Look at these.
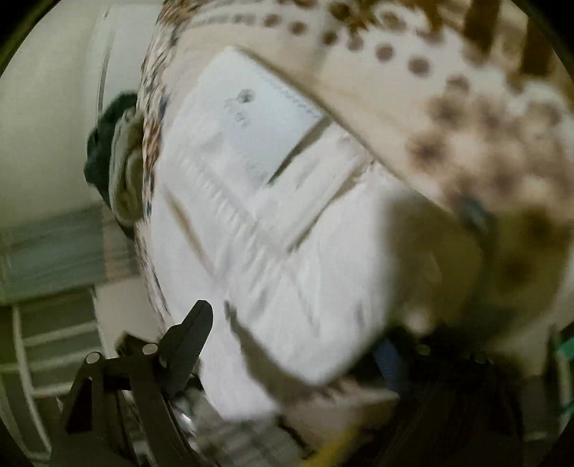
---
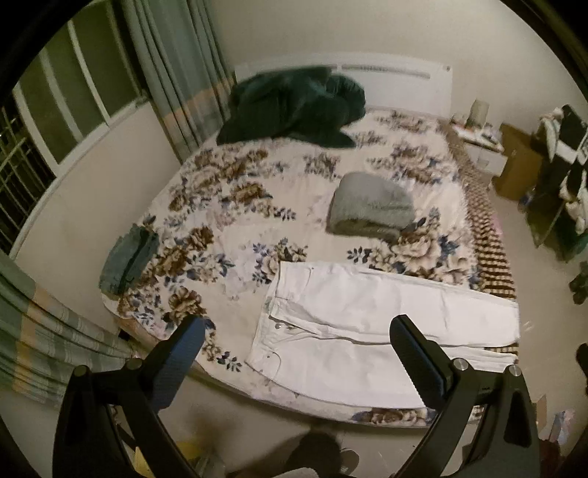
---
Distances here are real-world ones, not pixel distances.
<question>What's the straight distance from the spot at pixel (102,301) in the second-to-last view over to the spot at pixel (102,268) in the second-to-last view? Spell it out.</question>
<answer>One foot</answer>
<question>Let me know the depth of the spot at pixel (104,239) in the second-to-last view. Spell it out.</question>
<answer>Five feet</answer>
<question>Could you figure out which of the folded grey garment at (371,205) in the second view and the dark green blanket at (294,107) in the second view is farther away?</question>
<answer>The dark green blanket</answer>
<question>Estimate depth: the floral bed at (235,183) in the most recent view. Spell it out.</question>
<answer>Three feet</answer>
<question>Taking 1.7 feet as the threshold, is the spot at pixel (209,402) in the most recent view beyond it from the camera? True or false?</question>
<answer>True</answer>
